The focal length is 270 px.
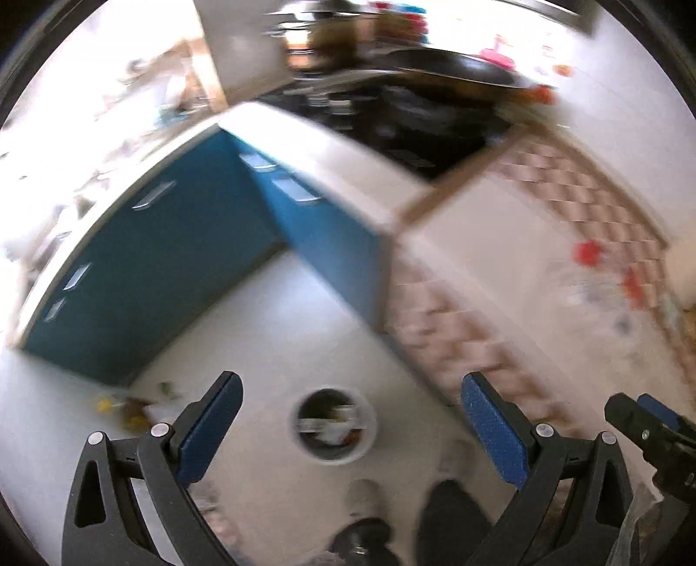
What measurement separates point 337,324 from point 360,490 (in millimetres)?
665

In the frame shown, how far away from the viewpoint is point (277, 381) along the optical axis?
99.4cm

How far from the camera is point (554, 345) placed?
23.8cm

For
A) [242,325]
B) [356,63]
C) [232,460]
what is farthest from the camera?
[242,325]

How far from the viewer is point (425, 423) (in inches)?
34.10

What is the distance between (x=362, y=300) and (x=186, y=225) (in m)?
0.657

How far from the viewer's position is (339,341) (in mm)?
1044

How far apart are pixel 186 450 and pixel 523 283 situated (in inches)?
13.69

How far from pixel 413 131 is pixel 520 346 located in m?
0.410

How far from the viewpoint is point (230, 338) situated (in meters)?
1.093

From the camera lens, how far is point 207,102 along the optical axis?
57.0 cm

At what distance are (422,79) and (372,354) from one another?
2.977 feet

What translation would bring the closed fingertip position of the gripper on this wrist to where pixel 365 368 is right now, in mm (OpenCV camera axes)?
(61, 259, 856)

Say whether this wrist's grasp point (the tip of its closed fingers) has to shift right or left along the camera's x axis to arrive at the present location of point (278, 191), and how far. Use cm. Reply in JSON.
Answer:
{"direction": "left", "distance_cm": 20.0}

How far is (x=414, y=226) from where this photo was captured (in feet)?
1.060

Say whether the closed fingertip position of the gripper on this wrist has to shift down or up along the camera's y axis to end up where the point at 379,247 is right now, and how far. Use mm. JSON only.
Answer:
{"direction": "up", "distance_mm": 101}

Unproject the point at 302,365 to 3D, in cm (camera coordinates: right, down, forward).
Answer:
(-18.9, 29.5, 101.3)

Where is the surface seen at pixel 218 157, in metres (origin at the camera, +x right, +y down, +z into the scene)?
(-0.416, -0.425, 0.688)

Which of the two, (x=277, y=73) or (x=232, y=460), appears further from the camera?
(x=232, y=460)

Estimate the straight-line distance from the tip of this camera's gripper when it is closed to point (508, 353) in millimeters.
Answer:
240

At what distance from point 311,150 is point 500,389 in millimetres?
497

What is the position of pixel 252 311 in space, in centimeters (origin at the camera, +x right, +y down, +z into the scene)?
(-44.1, 9.2, 113.9)

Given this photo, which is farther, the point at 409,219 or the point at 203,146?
the point at 203,146

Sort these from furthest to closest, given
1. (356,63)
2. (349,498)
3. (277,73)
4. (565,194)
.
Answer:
(349,498) > (277,73) > (356,63) > (565,194)

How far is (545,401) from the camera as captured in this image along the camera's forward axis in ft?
0.811

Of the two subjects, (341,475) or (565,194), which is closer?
(565,194)

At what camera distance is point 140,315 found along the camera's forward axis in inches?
33.19
